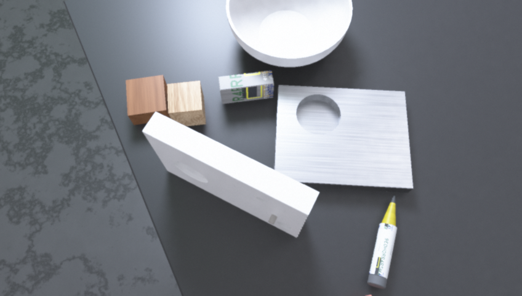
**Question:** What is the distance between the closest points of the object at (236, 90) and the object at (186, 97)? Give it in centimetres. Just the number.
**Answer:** 2

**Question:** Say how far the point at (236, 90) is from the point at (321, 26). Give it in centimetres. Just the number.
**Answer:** 16

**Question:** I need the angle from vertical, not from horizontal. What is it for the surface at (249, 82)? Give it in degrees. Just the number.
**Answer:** 90

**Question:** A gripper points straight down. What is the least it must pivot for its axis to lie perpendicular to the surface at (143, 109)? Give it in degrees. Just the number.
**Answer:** 1

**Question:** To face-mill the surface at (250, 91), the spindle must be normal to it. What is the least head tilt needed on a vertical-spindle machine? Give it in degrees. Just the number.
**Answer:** 90

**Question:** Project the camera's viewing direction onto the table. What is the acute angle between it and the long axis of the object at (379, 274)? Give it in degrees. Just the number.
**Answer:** 17

